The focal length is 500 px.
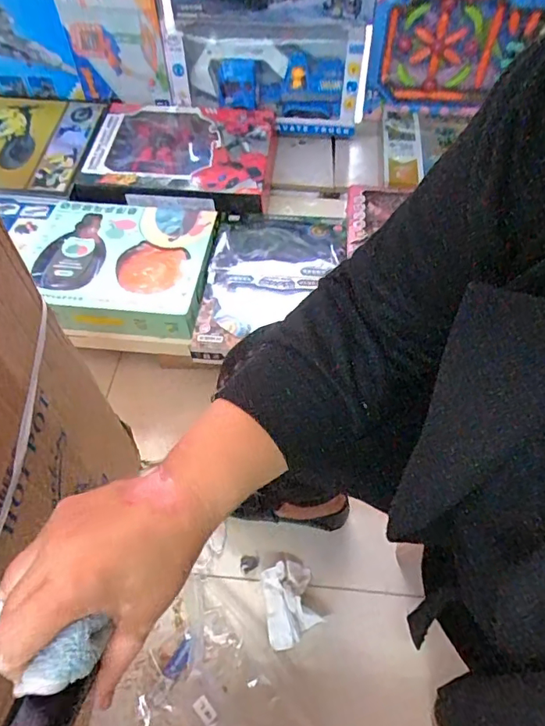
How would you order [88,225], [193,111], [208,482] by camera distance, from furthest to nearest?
[193,111], [88,225], [208,482]

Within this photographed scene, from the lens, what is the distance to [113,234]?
1052mm

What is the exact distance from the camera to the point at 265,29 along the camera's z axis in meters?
1.297

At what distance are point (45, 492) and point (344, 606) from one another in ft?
1.682

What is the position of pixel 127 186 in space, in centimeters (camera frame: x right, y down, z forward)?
(-33.1, -40.3, 114.5)

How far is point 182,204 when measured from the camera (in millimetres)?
1142

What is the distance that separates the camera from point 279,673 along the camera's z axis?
730 mm

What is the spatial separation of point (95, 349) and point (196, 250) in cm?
29.3

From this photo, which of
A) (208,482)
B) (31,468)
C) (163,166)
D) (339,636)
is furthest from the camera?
(163,166)

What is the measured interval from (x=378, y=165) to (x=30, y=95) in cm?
95.1

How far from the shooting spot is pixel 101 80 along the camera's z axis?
1303 mm

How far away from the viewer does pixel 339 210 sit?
1.286 metres

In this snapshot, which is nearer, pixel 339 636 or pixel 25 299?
pixel 25 299

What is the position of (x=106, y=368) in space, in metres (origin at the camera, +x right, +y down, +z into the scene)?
(-0.344, 0.011, 1.037)

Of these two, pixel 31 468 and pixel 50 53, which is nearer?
pixel 31 468

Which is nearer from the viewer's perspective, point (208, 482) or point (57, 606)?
point (57, 606)

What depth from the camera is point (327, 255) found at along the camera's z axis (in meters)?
1.105

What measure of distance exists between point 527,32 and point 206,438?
4.784ft

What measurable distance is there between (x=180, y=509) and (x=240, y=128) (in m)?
1.203

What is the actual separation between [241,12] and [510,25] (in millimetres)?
688

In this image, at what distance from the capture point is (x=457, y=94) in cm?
137.6

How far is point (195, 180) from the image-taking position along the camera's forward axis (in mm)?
1173

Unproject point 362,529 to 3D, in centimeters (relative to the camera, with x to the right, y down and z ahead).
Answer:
(15.3, 28.3, 85.0)
